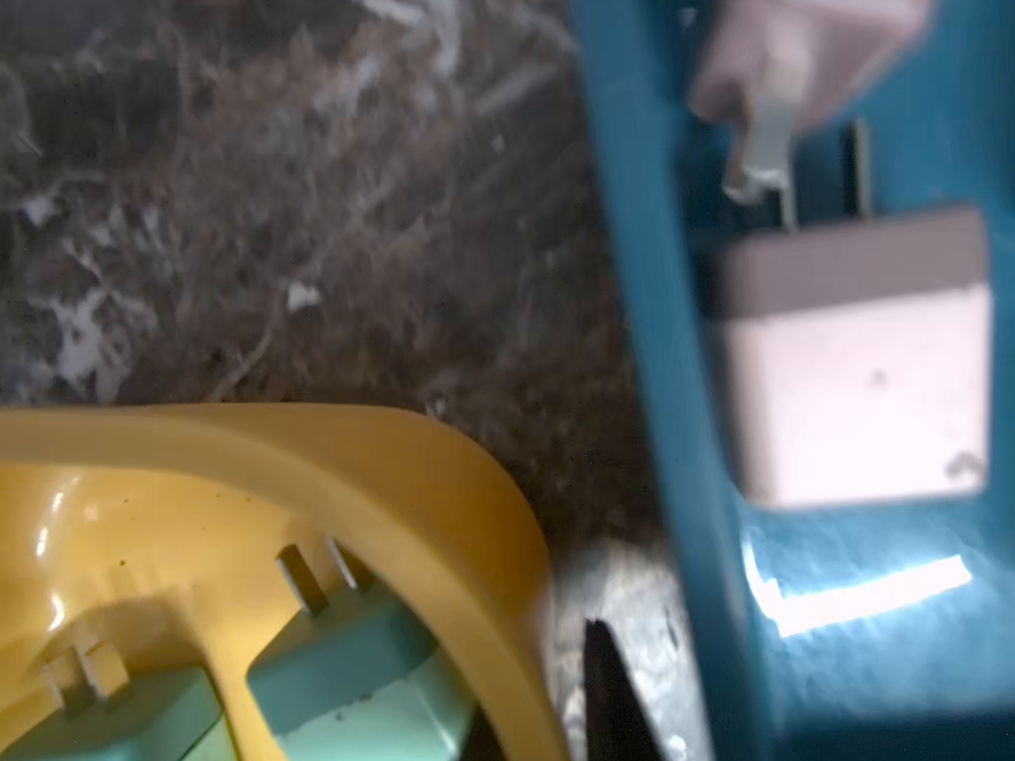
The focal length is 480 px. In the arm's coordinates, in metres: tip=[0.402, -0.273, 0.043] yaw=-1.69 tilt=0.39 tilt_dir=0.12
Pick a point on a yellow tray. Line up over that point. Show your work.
Yellow tray: at (73, 528)
Going straight down, the gripper lands at: (564, 584)
Error right in the image ≈ -0.130 m
Error up in the image ≈ 0.011 m
Image right, in the arm's axes = (cos(yaw), sin(yaw)) = (cos(-1.69), sin(-1.69)) = (-0.119, -0.993)
Image up, in the arm's axes = (-sin(yaw), cos(yaw)) = (0.993, -0.119)
Move = error right × image right + error up × image up = -0.130 × (-0.119, -0.993) + 0.011 × (0.993, -0.119) = (0.026, 0.128) m
New position = tip + move = (0.402, -0.273) + (0.026, 0.128) = (0.428, -0.145) m
Distance to move = √(0.026² + 0.128²) = 0.131 m
Already lined up (within 0.02 m)? 0.131 ≥ 0.02, so no
